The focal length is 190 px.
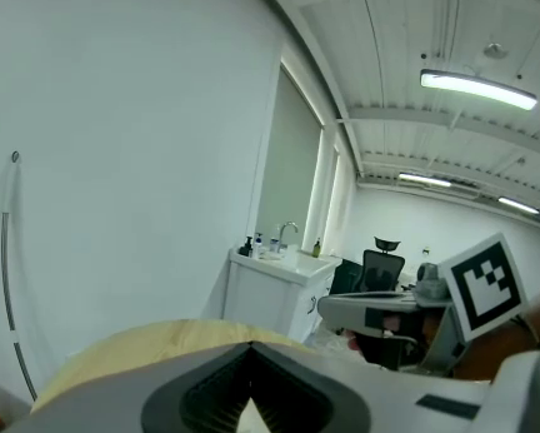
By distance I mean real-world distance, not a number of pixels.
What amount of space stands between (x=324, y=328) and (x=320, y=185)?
6.095ft

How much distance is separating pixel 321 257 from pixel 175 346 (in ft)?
5.374

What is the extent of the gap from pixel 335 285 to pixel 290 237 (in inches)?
35.79

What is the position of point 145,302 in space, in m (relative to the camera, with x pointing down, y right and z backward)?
(0.356, -0.538, -0.657)

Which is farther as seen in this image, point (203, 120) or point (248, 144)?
point (248, 144)

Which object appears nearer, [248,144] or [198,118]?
[198,118]

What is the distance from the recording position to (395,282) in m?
1.926

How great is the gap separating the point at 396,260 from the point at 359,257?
259.4 cm

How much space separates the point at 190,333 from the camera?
1.282ft

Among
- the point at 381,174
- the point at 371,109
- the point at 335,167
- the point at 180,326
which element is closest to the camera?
the point at 180,326

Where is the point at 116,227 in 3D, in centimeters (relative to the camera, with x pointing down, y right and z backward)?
(1.8, -55.0, -56.1)

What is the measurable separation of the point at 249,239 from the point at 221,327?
69.6 centimetres

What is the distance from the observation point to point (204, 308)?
954 mm

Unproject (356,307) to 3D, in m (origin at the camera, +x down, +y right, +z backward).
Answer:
(0.080, 0.082, -0.154)

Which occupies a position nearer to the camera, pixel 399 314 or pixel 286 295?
pixel 399 314

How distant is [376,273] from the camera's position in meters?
2.059

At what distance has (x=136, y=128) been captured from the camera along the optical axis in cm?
59.5

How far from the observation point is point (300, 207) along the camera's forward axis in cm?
227.5

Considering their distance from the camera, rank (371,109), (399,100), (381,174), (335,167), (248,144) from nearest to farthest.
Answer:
1. (248,144)
2. (399,100)
3. (371,109)
4. (335,167)
5. (381,174)

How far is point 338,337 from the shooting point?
1.621 metres

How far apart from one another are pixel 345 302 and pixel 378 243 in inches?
102.94

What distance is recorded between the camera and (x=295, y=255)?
1.587 meters

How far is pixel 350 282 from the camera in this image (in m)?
2.117
